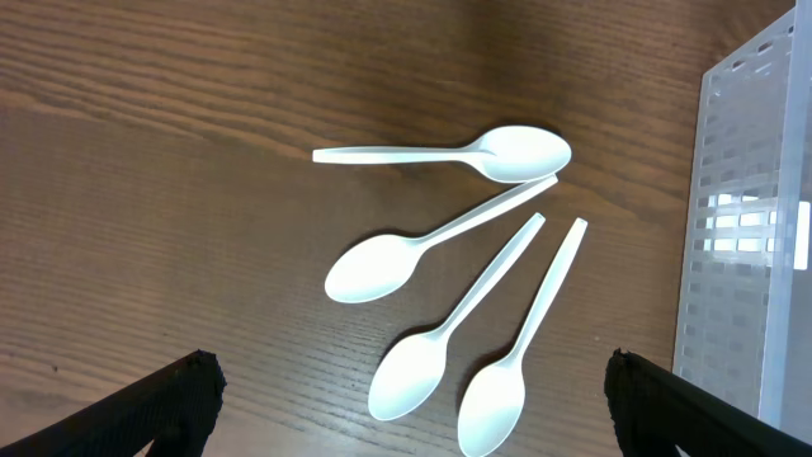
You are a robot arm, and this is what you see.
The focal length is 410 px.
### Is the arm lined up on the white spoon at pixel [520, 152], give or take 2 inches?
No.

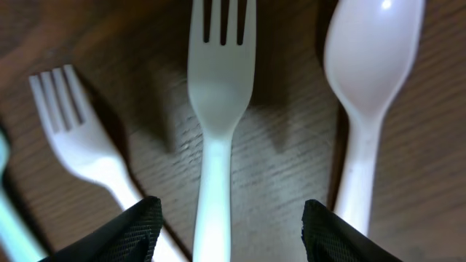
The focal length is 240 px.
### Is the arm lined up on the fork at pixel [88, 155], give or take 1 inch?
No.

